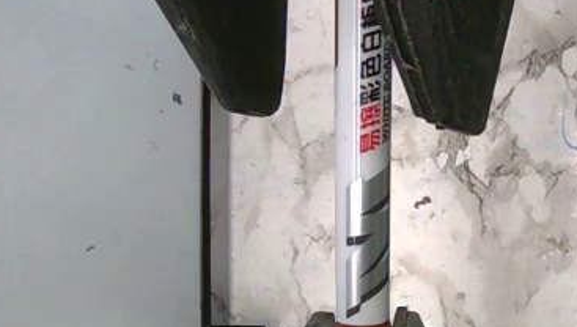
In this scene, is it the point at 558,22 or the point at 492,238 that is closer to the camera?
the point at 492,238

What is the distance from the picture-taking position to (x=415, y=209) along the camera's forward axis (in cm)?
34.9

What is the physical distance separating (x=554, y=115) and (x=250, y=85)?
0.860 feet

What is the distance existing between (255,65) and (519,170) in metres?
0.24

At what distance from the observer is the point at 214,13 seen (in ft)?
0.42

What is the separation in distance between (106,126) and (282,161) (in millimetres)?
95

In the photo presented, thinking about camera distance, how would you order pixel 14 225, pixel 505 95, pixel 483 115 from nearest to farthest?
1. pixel 483 115
2. pixel 14 225
3. pixel 505 95

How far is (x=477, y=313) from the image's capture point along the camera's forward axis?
0.32 m

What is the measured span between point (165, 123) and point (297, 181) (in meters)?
0.07

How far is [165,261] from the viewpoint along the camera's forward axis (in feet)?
1.05

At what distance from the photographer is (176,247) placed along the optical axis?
0.33 m

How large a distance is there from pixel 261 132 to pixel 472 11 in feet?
0.93

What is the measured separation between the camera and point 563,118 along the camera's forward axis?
35.0cm

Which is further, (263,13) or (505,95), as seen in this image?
(505,95)

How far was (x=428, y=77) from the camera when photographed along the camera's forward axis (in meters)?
0.10

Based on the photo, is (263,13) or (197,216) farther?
(197,216)

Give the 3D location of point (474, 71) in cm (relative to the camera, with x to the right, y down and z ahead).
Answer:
(2.9, -1.5, 10.7)

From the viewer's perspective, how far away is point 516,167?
34.6cm

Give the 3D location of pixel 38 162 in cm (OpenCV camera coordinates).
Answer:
(-9.9, 0.1, 29.5)

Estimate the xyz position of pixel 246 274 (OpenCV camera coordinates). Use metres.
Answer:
(-0.021, 0.058, 0.356)

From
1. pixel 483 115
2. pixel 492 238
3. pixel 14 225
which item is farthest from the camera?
pixel 492 238

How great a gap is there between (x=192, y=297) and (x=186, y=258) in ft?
0.06

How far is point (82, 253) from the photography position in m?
0.29
